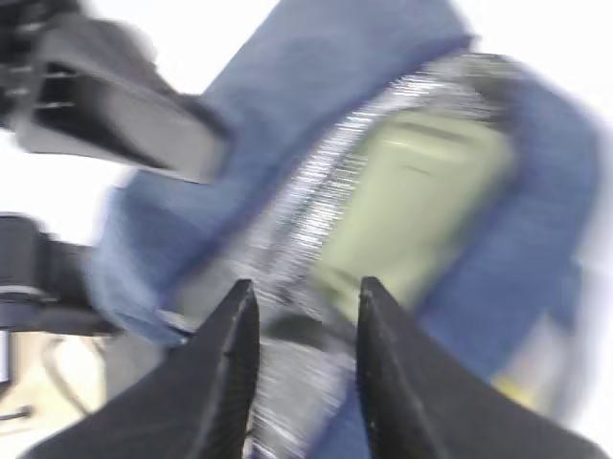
What is the depth value of the point at (377, 358)? Measure in inches. 3.5
If I'm looking through this camera, how far away is the point at (225, 321)? Measure in inches. 3.7
Find the distance between the point at (517, 429) and the camera. Measure in inches. 2.4
Please report the distance between the lens and the point at (227, 410). Measure in inches. 3.2
